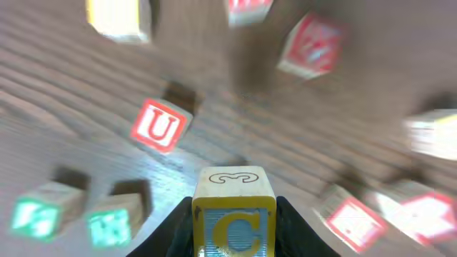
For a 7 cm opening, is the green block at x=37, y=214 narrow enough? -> Yes
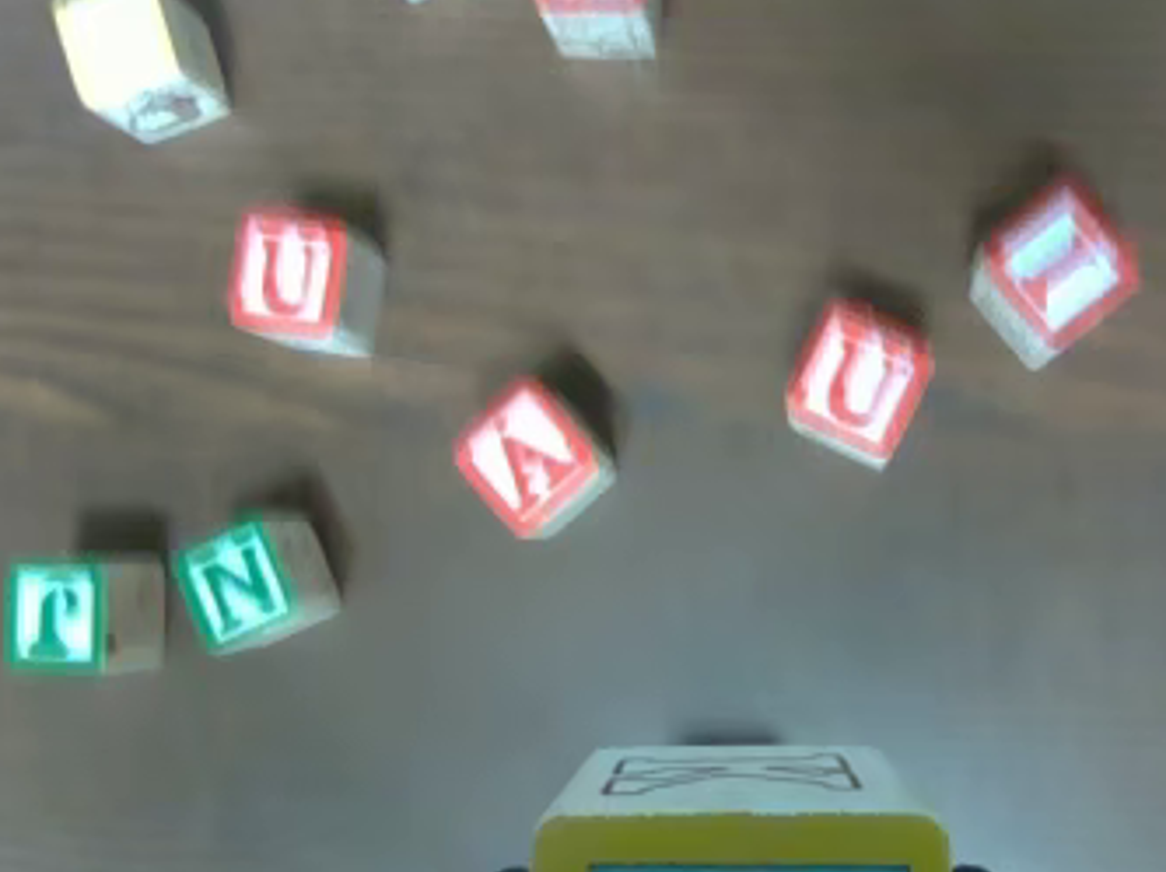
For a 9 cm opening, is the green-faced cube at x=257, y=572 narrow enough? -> Yes
